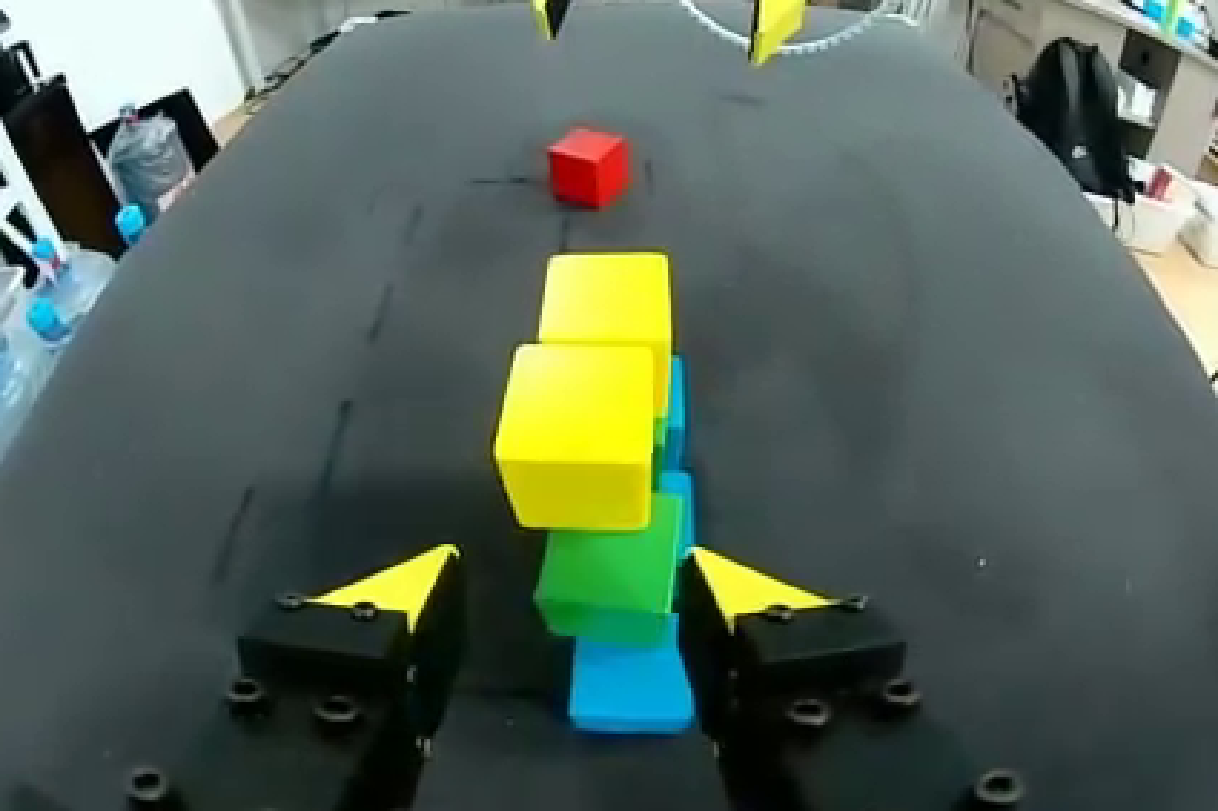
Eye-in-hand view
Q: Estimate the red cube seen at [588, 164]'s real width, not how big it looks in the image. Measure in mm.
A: Roughly 43 millimetres.
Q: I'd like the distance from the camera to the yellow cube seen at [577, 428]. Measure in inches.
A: Its depth is about 4.6 inches.
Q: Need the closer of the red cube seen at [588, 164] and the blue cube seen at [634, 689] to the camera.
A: Closer: the blue cube
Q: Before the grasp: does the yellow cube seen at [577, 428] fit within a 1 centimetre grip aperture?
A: no
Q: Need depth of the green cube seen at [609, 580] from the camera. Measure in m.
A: The depth is 0.123 metres.
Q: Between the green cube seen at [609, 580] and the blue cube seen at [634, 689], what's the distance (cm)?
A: Best guess: 3.5 centimetres.
